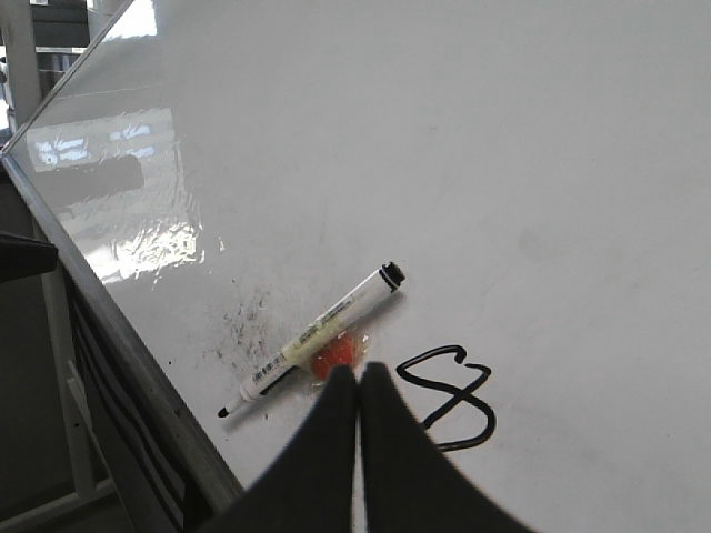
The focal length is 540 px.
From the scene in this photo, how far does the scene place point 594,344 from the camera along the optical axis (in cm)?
24.5

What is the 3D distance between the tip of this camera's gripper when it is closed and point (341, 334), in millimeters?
194

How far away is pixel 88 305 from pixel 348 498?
0.476 m

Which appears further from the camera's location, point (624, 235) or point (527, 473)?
point (624, 235)

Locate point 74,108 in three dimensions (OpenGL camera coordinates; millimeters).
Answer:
(-381, 197, -735)

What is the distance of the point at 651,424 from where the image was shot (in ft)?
0.721

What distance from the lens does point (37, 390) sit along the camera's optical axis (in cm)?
111.4

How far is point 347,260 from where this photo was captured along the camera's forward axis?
0.349 m

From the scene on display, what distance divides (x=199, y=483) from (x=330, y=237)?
17.1 centimetres

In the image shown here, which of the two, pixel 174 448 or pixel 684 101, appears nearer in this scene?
pixel 684 101

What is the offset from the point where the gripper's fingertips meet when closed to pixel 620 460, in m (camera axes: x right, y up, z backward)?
(0.104, -0.051, -0.103)

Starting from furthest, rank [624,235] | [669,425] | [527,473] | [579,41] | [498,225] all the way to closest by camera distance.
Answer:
[579,41] > [498,225] > [624,235] > [527,473] > [669,425]

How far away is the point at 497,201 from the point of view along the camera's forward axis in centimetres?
30.6

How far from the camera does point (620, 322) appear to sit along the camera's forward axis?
0.243 m

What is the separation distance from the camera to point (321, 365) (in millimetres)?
314

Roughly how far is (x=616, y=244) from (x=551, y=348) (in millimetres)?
58

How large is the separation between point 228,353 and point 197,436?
0.055 meters

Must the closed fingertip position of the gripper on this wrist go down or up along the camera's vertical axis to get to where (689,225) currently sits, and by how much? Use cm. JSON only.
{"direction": "up", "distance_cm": 4.5}

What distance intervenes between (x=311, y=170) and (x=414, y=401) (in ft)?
0.651

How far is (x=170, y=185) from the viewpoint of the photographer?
51.3 cm

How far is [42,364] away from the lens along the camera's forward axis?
43.34 inches

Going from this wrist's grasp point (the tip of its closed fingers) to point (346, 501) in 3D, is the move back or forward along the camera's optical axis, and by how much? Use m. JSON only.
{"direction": "back", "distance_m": 0.051}

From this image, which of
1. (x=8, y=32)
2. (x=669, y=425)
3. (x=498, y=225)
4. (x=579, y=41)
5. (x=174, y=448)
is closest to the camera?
(x=669, y=425)

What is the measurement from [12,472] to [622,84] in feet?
4.395

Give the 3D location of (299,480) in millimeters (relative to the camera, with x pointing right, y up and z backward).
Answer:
(-8, -29, -71)

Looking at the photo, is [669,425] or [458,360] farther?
[458,360]

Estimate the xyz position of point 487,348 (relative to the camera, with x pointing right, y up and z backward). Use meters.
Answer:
(0.064, -0.046, -0.272)
